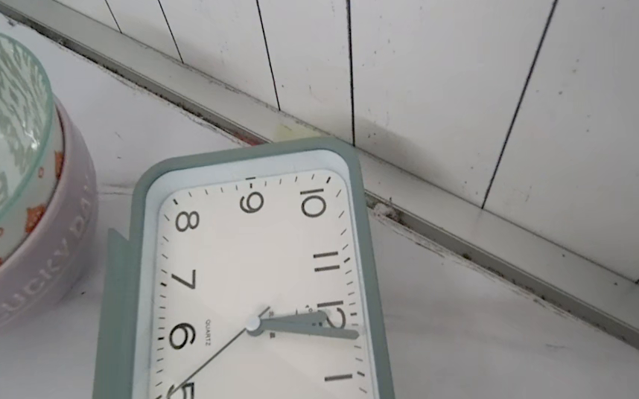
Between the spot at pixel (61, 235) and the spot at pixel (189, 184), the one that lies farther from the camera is the spot at pixel (189, 184).
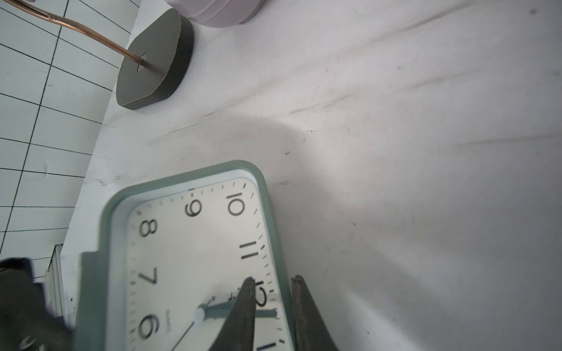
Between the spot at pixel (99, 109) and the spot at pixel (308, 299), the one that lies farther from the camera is the spot at pixel (99, 109).
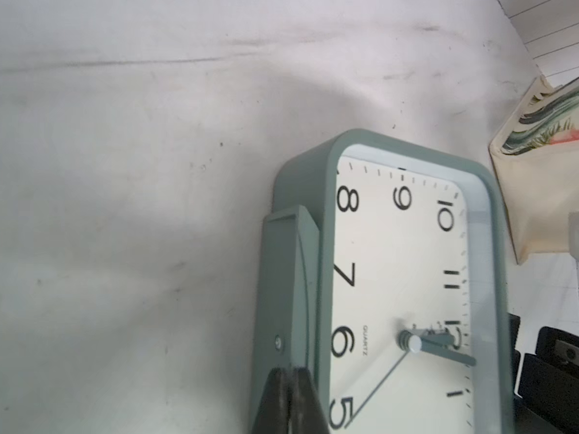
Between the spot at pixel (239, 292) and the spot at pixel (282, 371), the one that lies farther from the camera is the spot at pixel (239, 292).
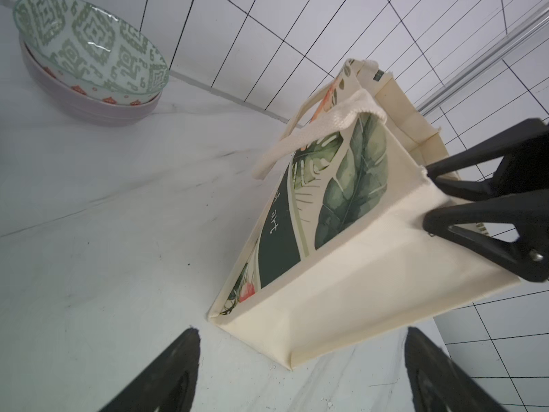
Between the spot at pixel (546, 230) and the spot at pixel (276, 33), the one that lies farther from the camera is the spot at pixel (276, 33).
